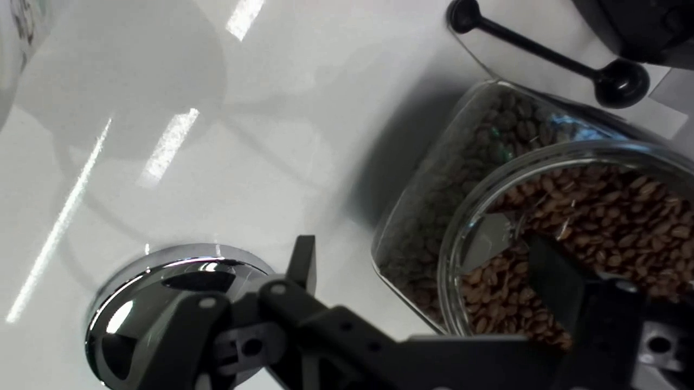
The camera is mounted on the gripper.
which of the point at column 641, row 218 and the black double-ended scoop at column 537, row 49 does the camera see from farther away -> the black double-ended scoop at column 537, row 49
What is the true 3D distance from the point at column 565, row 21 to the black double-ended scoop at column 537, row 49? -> 3.0 cm
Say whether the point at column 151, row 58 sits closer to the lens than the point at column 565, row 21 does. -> yep
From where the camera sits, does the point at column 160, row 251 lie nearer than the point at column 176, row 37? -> nope
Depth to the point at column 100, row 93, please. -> 19.9 cm
